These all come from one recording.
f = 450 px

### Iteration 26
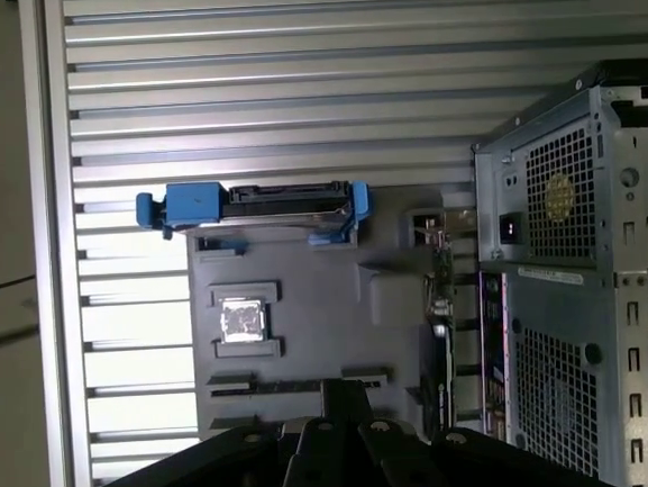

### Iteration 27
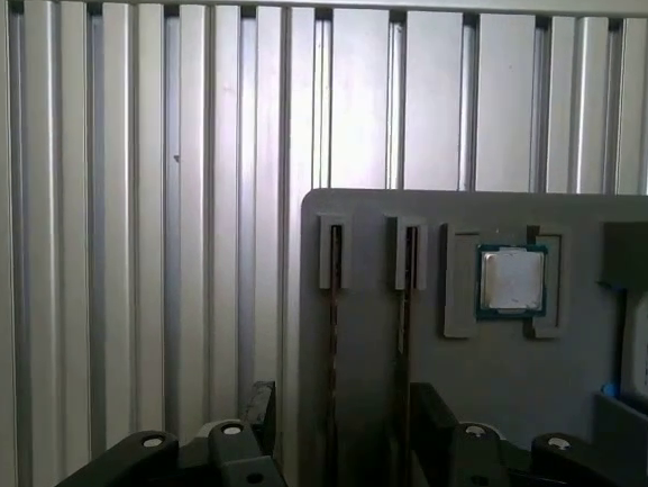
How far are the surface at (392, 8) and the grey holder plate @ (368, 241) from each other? about 12.4 cm
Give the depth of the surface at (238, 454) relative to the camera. about 9.2 cm
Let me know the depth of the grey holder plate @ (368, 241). about 23.1 cm
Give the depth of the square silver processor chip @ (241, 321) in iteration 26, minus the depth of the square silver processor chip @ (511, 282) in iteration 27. 13.4 cm
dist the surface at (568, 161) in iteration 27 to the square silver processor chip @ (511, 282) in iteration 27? about 7.6 cm
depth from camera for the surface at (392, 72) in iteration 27 about 23.8 cm
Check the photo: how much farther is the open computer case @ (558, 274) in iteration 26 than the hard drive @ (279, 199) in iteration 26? about 3.4 cm
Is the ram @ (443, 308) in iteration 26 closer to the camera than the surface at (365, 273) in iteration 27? nope
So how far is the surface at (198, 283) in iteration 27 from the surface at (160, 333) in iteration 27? about 3.4 cm
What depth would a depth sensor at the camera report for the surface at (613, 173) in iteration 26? about 21.3 cm
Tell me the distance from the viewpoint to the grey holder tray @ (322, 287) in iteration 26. about 37.1 cm
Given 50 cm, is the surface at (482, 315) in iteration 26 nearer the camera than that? yep
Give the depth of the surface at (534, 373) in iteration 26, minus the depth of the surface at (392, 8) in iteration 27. 5.2 cm
